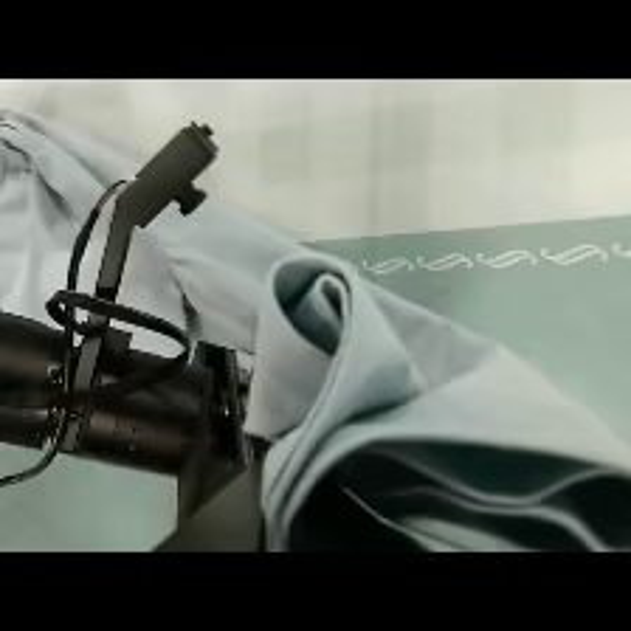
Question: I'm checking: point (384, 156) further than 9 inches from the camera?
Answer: Yes.

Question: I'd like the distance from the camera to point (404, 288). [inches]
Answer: Close to 15.8 inches.

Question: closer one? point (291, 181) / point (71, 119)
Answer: Point (291, 181) is nearer the lens.

